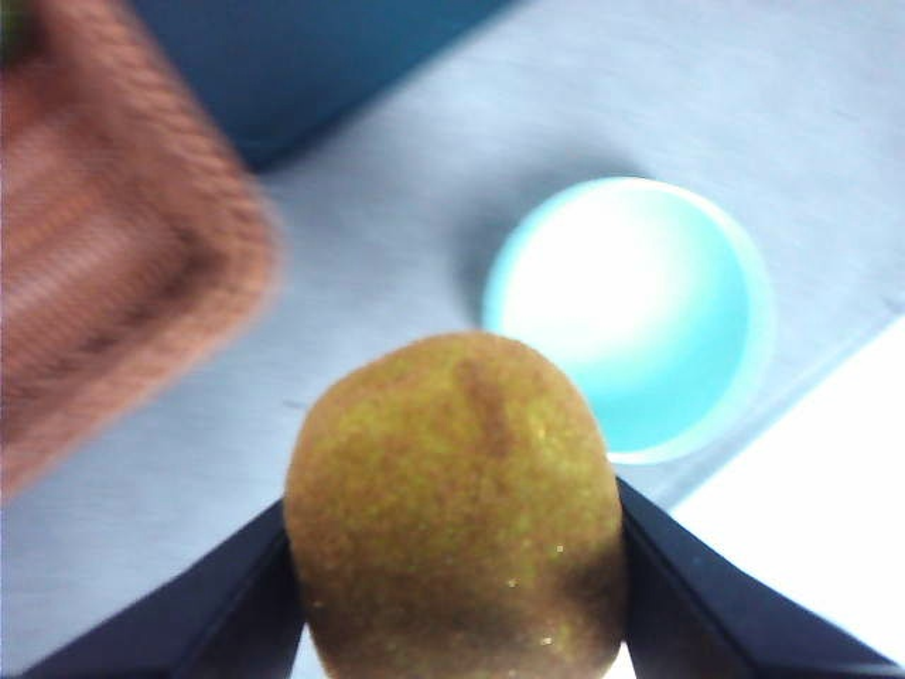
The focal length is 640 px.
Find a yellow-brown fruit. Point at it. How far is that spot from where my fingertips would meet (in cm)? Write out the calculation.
Where the fingertips would meet: pixel (468, 495), depth ≈ 12.3 cm
Yellow-brown fruit: pixel (454, 509), depth ≈ 8.5 cm
Ahead = object depth − fingertip depth = 8.5 − 12.3 = -3.8 cm
Right of the fingertips ≈ -0.2 cm
Down from the fingertips ≈ -0.7 cm
Distance = √(ahead² + right² + down²) = √((-3.8)² + (-0.2)² + (-0.7)²) = 3.9 cm
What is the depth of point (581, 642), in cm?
8.9
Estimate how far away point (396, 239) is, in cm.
31.4
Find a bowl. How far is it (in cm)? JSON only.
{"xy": [637, 310], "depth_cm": 32.6}
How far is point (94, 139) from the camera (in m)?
0.287
